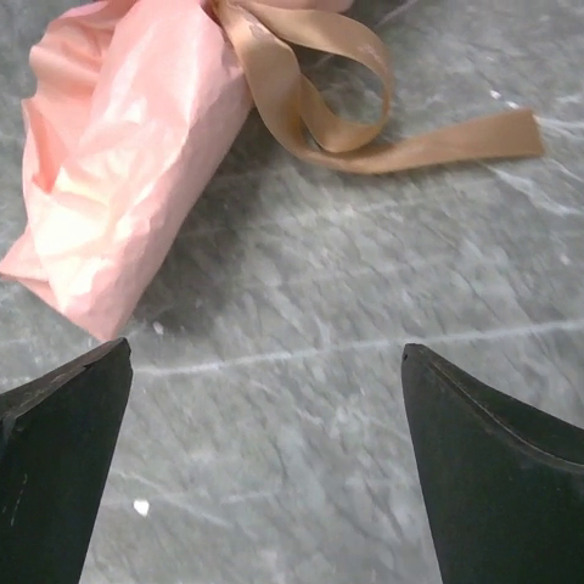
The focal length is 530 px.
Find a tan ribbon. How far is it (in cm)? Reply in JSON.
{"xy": [264, 27], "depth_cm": 23.4}
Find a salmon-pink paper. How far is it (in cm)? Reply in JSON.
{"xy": [135, 110], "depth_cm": 24.8}
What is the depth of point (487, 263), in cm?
27.7
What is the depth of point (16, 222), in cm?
33.8
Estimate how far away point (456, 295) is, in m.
0.280
